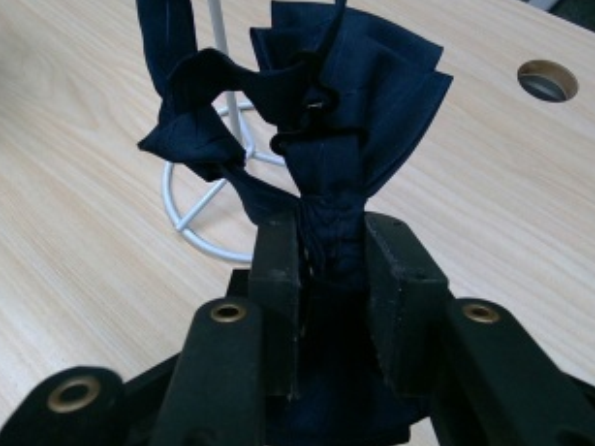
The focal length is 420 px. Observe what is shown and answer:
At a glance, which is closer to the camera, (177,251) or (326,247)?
(326,247)

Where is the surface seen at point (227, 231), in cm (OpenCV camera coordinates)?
(-4.8, 0.6, 29.0)

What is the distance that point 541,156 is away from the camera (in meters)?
0.320

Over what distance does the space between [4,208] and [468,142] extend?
348 millimetres

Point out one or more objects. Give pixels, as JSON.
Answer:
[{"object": "navy bow tie", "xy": [338, 113]}]

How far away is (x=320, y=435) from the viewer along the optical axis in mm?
79

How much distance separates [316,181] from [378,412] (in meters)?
0.048

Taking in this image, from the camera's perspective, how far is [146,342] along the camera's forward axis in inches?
10.06

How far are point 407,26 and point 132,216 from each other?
29.5 centimetres

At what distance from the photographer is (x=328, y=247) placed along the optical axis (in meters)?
0.088

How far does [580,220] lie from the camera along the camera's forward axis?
294mm

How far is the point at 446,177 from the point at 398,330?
0.867 feet

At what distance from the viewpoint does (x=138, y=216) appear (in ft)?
0.971

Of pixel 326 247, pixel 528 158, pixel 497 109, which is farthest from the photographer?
pixel 497 109

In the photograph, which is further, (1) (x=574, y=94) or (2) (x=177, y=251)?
(1) (x=574, y=94)

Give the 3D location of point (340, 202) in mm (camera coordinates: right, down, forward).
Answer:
(9, -4, 89)

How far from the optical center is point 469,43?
1.235 ft

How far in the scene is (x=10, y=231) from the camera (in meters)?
0.291
